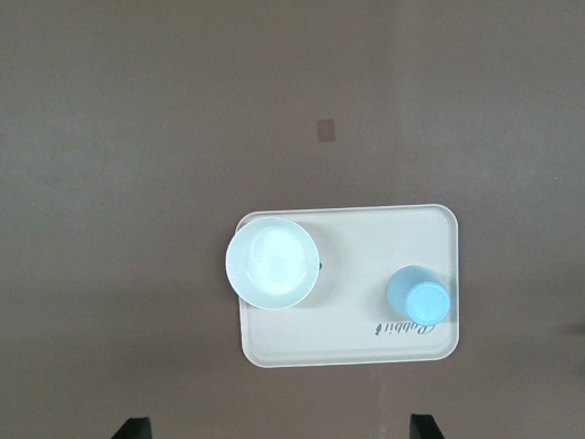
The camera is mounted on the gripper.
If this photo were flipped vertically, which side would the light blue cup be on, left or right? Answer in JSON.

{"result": "right"}

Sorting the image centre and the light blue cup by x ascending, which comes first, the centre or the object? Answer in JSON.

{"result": "the centre"}

